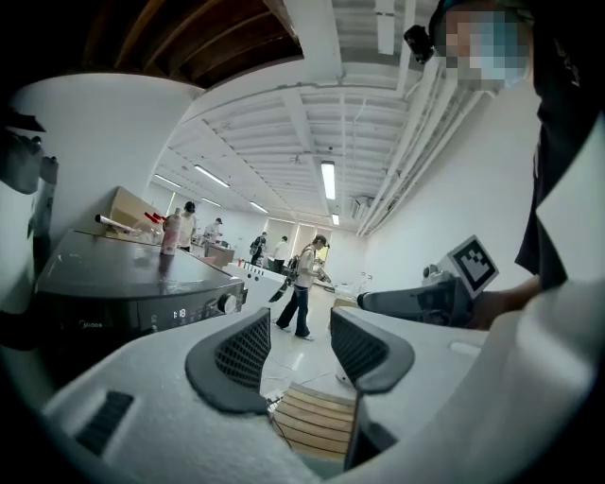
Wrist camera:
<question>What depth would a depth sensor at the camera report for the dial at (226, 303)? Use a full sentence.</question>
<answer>Measured from the camera, the dial at (226, 303) is 0.41 m away.</answer>
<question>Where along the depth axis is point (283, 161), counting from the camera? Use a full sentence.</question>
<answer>From the look of it, point (283, 161) is 2.63 m from the camera.</answer>
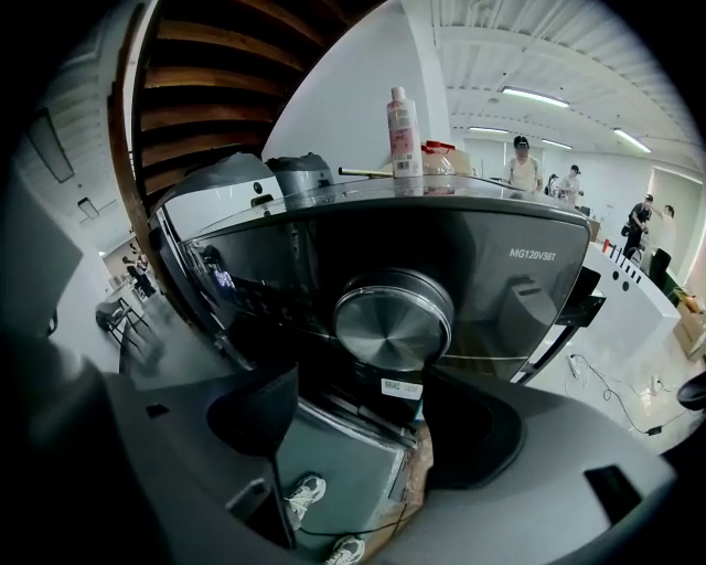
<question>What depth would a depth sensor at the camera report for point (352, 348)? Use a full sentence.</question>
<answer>Measured from the camera, point (352, 348) is 0.11 m away.</answer>
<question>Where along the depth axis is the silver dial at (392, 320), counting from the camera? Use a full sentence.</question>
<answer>From the look of it, the silver dial at (392, 320) is 0.08 m from the camera.</answer>
